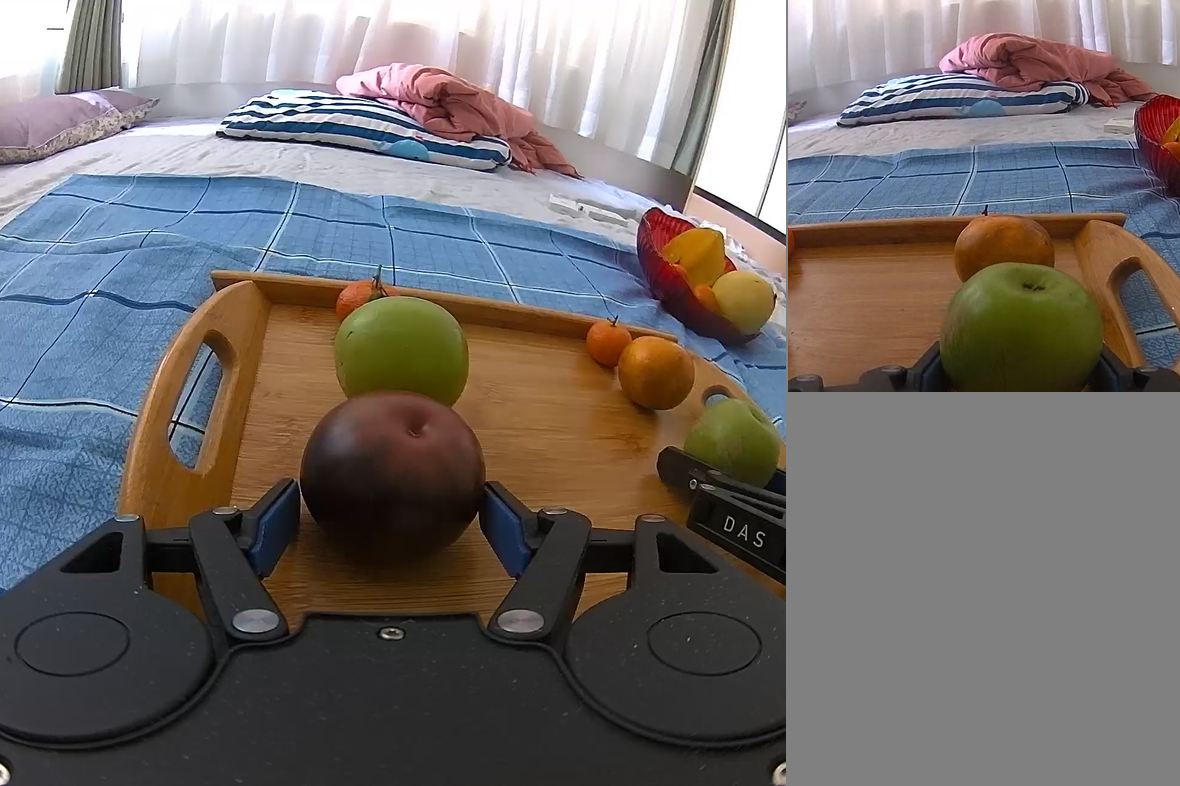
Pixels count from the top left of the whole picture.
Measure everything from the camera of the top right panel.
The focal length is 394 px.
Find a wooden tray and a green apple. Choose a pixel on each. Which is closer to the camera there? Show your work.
Wooden tray: pixel (855, 289), depth ≈ 23.3 cm
Green apple: pixel (1020, 342), depth ≈ 10.4 cm
Depths: 10.4 < 23.3
Closer to the camera: green apple
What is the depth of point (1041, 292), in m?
0.11
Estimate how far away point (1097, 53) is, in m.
1.23
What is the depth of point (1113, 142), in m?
0.53
